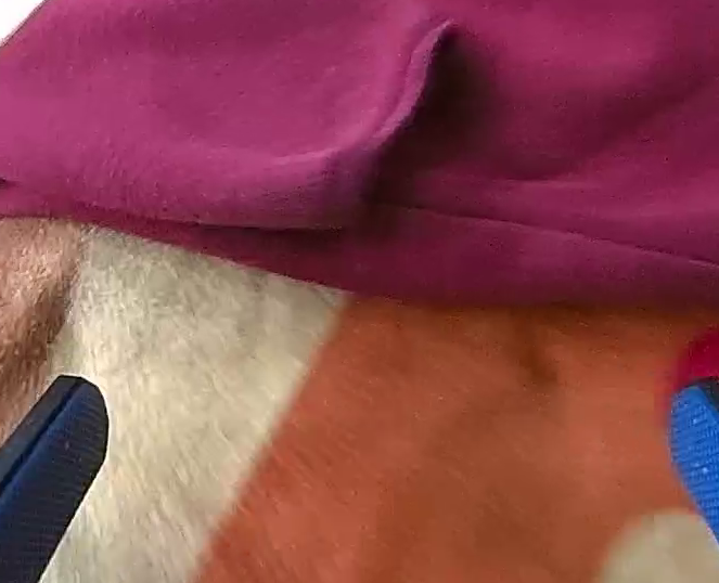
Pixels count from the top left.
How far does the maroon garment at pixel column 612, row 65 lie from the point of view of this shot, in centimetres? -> I'd say 14.4 centimetres.
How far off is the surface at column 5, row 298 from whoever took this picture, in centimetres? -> I'd say 14.4 centimetres.
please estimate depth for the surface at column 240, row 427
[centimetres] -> 13.5 centimetres, roughly.
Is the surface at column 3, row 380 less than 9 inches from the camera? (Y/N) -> Y.
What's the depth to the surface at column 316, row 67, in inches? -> The depth is 6.1 inches.
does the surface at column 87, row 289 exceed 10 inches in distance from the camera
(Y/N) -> N.
